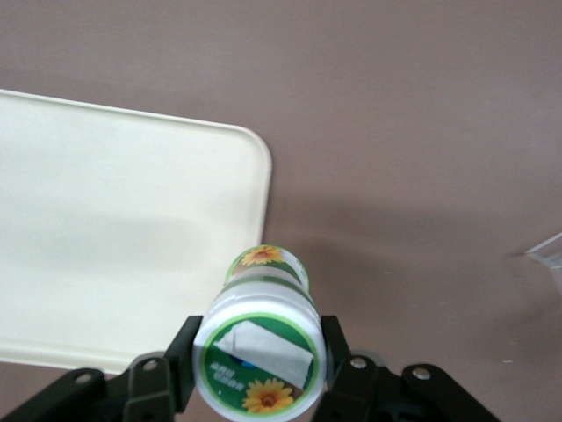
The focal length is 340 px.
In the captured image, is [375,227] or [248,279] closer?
[248,279]

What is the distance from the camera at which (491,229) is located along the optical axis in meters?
0.338

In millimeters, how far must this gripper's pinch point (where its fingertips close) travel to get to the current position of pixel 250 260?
46

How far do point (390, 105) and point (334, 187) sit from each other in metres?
0.090

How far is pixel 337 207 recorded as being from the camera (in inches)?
12.97

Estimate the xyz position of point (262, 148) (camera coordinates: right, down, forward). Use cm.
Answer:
(-2.1, -5.7, 30.7)

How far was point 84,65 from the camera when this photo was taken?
0.972ft

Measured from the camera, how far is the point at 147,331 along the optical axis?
0.353m

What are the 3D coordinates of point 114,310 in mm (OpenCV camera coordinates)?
(-176, 103, 347)

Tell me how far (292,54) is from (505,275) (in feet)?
1.009

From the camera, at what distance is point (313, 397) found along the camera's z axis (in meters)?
0.133

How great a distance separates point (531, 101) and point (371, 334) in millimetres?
276

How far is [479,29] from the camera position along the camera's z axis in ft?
0.972

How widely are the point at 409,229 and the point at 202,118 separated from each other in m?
0.226

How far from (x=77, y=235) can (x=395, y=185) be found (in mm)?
313

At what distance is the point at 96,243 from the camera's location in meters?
0.331

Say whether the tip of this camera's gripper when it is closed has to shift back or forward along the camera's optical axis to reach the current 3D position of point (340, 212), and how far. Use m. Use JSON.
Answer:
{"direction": "forward", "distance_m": 0.176}

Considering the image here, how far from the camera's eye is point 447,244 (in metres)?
0.340

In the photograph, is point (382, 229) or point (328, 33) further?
point (382, 229)

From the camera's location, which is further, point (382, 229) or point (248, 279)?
point (382, 229)

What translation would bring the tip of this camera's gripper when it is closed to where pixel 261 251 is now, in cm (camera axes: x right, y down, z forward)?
(-0.4, -2.9, 4.6)

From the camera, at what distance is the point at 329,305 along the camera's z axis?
0.353m

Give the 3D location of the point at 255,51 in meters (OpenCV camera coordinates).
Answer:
(-0.026, -0.141, 0.297)

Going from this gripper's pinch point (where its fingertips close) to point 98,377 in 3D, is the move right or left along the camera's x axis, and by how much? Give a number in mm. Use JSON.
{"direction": "left", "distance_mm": 46}

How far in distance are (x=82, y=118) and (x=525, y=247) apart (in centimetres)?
44.8
